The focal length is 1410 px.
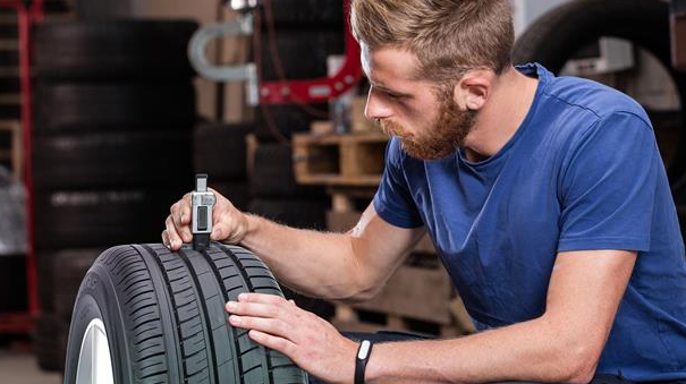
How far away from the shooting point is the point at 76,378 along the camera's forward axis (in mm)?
2330

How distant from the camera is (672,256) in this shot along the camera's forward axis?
2076 millimetres

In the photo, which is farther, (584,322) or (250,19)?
(250,19)

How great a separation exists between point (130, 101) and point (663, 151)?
2.37 m

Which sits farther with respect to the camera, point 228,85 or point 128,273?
point 228,85

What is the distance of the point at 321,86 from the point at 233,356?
9.64 feet

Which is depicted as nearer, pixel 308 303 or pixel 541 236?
pixel 541 236

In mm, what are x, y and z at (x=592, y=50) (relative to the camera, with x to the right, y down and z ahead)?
(840, -477, 4765)

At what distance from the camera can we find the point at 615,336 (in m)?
2.10

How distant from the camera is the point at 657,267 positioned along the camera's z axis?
2.06 metres

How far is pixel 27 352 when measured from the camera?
6662 millimetres

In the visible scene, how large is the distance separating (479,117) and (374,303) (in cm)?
234

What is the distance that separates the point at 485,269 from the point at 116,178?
3980mm

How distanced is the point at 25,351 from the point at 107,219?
3.70 ft

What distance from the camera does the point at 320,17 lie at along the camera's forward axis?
16.2 ft

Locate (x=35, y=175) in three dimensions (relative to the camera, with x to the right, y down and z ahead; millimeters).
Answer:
(-1330, -74, 6099)

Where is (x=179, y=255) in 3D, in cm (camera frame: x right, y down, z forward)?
(-24, 9, 208)

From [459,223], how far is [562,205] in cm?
20

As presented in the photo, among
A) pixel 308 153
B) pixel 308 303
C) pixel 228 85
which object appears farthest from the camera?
pixel 228 85

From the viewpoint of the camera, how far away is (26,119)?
698 cm

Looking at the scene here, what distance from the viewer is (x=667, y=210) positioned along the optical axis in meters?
2.07

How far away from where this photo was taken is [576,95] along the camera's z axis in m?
2.08

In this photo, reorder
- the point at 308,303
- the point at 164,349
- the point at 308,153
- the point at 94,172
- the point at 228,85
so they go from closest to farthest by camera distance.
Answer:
the point at 164,349 → the point at 308,303 → the point at 308,153 → the point at 94,172 → the point at 228,85
